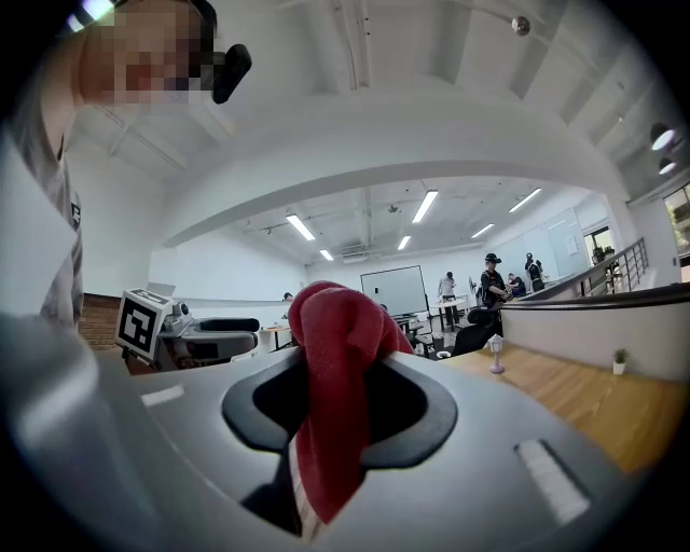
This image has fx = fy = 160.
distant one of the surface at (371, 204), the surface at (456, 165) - the surface at (371, 204)
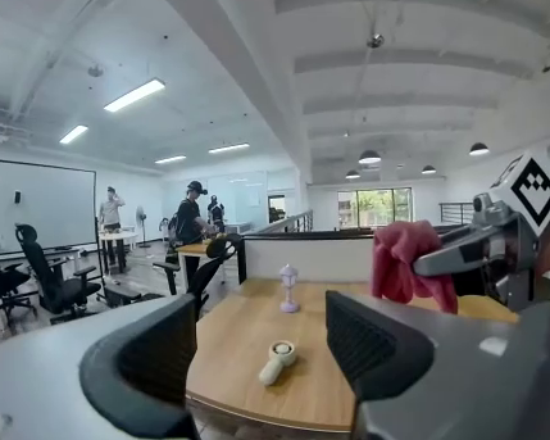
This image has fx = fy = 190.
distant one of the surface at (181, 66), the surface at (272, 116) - the surface at (181, 66)
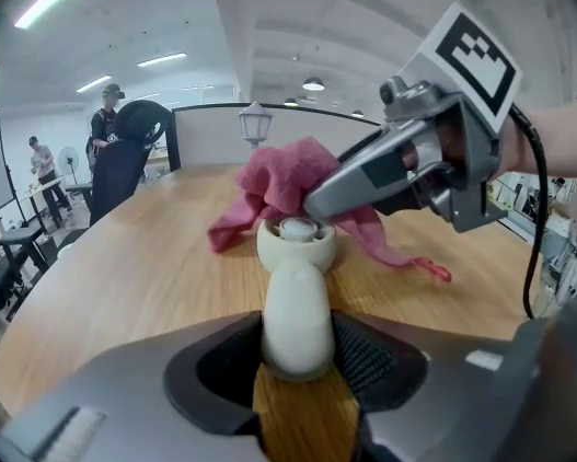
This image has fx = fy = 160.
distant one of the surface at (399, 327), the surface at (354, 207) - the surface at (354, 207)
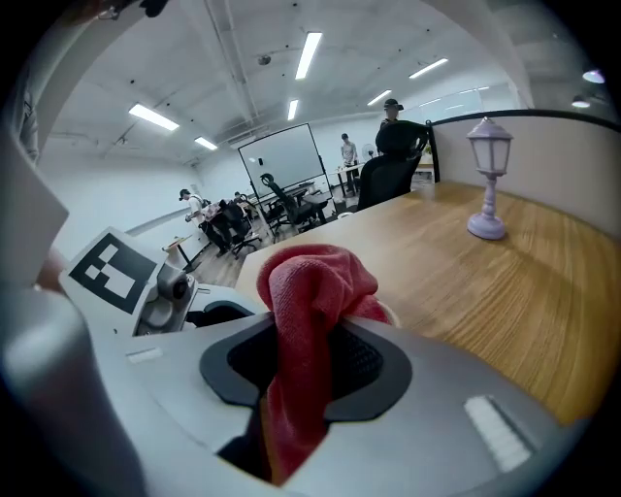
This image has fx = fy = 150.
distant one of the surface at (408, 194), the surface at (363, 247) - the surface at (408, 194)
